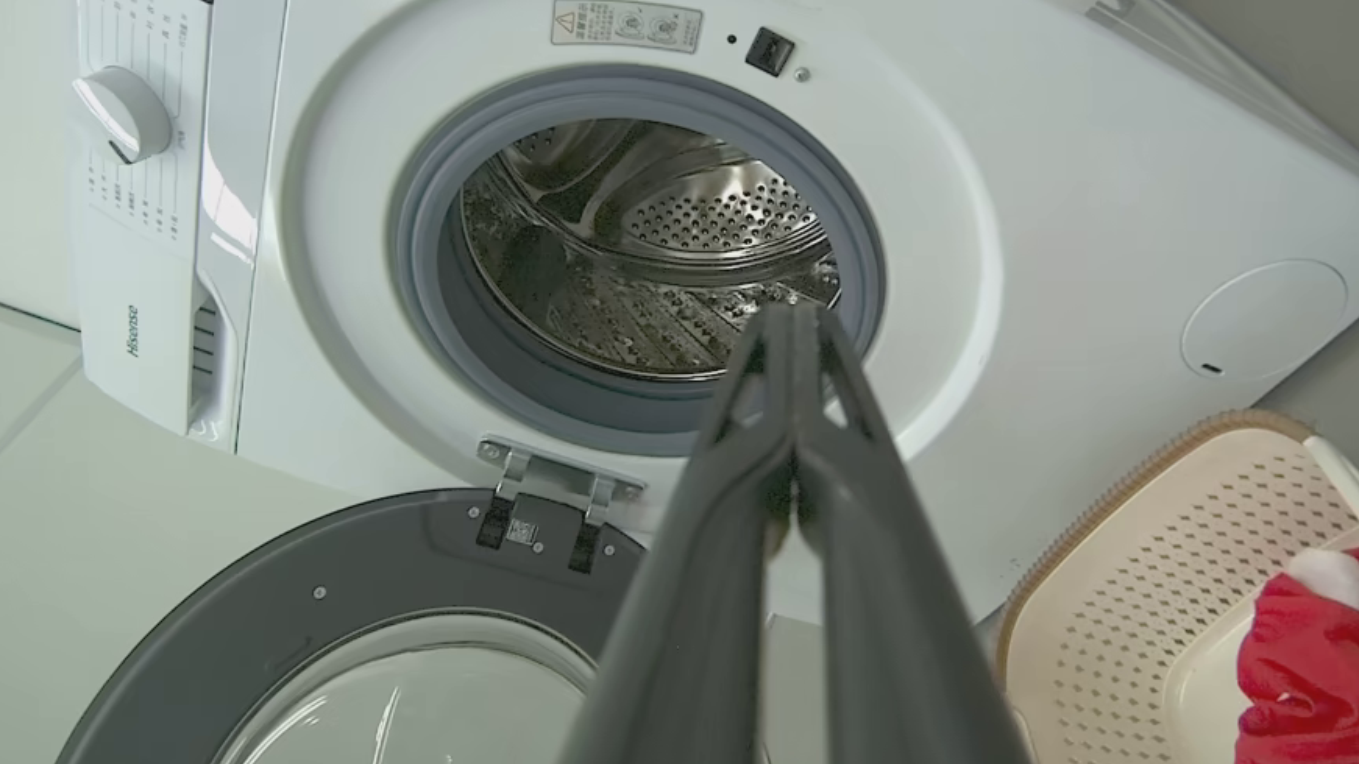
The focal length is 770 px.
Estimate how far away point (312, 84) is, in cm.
43.0
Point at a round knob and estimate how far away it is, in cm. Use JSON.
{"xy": [125, 116], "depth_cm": 44.1}
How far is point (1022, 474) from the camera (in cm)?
63.6
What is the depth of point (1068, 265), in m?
0.50
